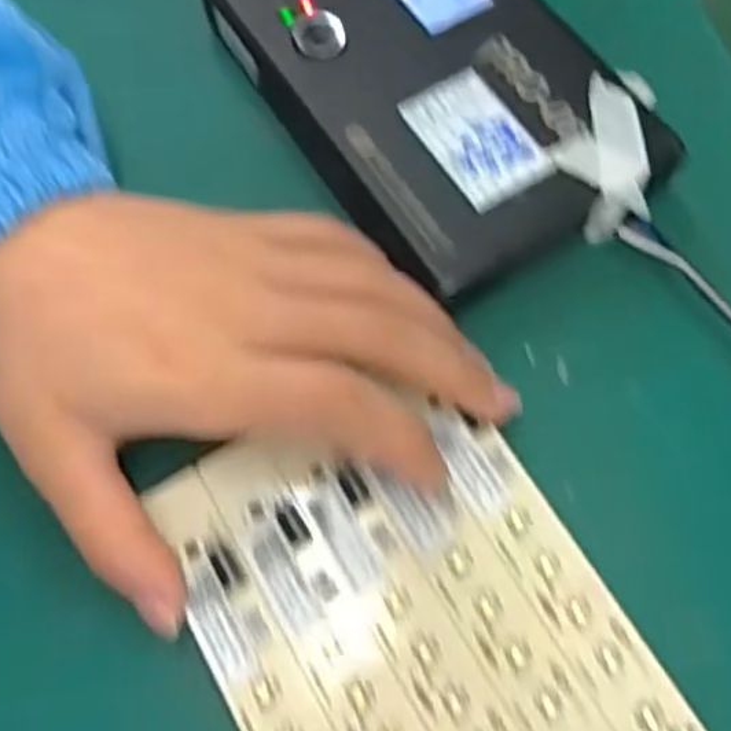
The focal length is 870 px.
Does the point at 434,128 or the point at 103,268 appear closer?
the point at 103,268

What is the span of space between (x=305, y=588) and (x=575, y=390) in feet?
0.330

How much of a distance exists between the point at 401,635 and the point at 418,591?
1.2 cm

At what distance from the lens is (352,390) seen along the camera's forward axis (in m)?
0.230

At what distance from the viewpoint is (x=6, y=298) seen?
0.234 m

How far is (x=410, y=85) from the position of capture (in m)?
0.285

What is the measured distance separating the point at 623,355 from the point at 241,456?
0.121 metres

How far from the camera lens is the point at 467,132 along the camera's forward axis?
0.274 meters

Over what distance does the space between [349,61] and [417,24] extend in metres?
0.030

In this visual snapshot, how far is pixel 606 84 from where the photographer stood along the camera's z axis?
27.6cm

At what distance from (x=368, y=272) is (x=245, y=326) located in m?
0.040

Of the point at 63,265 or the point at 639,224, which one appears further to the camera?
the point at 639,224

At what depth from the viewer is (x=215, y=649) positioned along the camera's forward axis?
0.799 ft

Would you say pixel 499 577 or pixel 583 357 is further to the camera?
pixel 583 357

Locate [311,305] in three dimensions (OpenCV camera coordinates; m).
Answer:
(-0.015, -0.017, 0.238)

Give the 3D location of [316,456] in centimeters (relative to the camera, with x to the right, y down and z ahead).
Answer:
(-1.4, 2.6, 26.0)

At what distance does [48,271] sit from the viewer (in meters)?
0.235

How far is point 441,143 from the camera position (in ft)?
0.896

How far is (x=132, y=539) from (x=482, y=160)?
152 mm

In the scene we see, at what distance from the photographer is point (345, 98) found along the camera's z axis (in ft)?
0.917

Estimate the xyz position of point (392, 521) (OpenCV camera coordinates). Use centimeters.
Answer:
(0.8, 4.3, 25.3)
